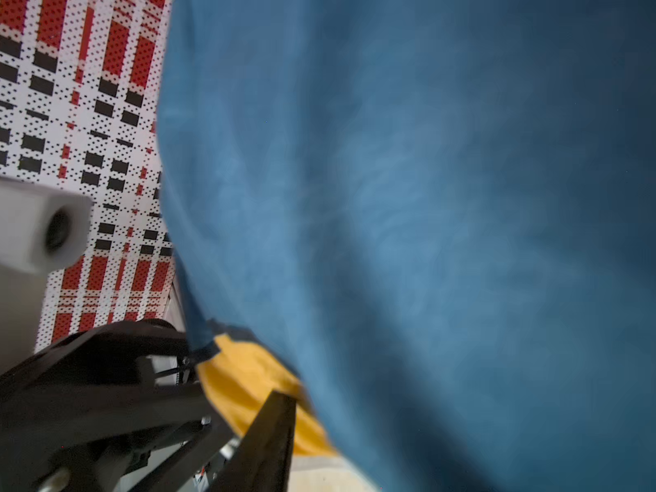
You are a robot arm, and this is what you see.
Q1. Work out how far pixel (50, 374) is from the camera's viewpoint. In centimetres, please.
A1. 11.7 cm

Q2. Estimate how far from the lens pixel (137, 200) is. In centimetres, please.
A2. 49.5 cm

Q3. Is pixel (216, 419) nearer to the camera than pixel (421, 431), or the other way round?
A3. pixel (421, 431)

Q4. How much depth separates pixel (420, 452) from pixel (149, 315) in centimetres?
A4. 54.1 cm

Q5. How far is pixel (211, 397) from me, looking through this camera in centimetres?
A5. 10.8 cm

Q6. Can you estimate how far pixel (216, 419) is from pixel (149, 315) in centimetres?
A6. 59.2 cm

